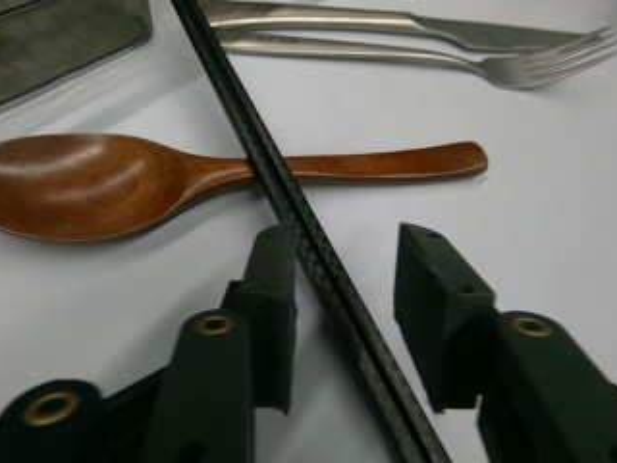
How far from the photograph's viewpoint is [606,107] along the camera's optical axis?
0.213m

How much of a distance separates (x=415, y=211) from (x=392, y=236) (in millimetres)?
16

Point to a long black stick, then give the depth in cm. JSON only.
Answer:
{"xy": [307, 232], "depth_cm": 11.9}

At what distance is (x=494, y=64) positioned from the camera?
8.45 inches

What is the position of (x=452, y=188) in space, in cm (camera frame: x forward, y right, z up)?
(16.9, 5.8, 1.8)

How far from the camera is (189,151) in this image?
159 millimetres

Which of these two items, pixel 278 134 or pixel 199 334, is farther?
pixel 278 134

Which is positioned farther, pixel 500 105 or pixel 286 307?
pixel 500 105

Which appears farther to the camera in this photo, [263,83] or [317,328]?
[263,83]

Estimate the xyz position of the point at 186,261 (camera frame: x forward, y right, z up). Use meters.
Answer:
(0.136, -0.040, -0.010)

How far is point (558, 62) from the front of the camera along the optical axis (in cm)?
22.7

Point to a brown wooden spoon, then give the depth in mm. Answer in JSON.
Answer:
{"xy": [97, 184], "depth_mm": 131}

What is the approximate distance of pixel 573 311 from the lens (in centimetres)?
14.8

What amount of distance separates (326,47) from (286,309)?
0.536ft

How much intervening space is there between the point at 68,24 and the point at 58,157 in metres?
0.058

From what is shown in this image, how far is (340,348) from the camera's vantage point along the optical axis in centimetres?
12.6

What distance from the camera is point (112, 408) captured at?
0.060 metres

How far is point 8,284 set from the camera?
12.4cm

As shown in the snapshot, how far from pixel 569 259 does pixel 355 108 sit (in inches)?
4.16

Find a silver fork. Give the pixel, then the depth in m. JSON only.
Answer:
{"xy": [502, 64], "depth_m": 0.216}
